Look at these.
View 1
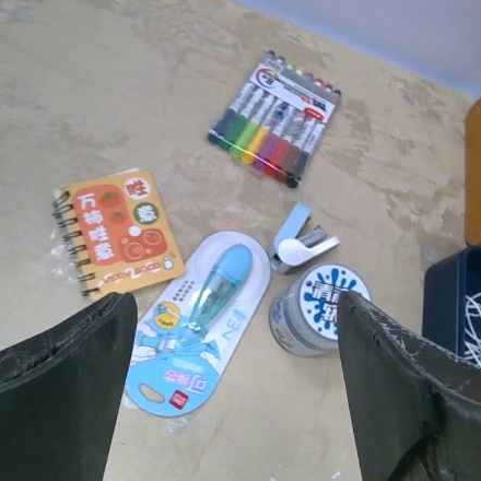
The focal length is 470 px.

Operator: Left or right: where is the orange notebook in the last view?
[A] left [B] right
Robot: A
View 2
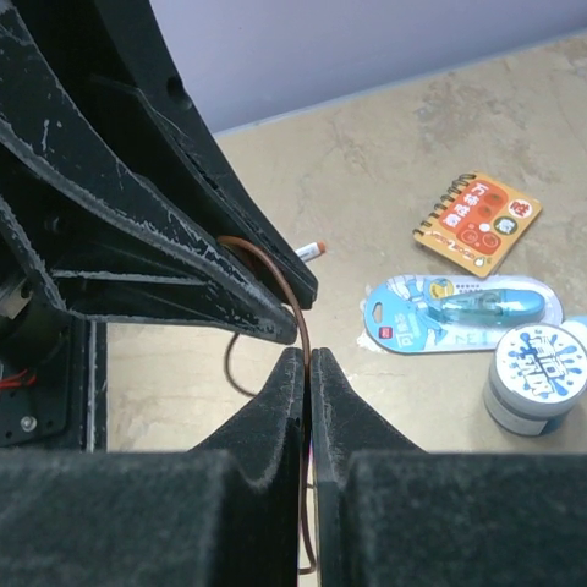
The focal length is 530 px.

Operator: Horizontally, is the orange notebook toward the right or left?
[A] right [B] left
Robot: A
